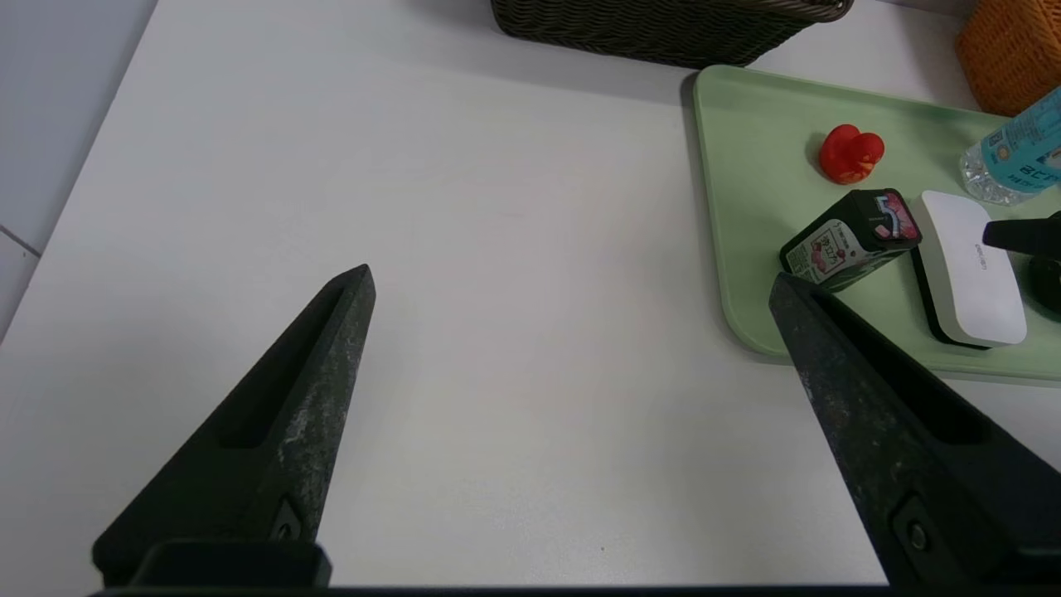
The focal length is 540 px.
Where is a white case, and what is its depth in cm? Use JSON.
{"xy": [969, 269], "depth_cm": 39.3}
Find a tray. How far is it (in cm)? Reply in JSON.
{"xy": [746, 206], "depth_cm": 41.8}
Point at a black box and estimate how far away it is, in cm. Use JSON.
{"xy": [850, 237], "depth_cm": 33.6}
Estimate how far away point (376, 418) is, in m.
0.304
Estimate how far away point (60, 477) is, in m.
0.264
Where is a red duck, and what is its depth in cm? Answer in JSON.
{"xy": [850, 153], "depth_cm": 42.5}
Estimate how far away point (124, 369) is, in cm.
29.0
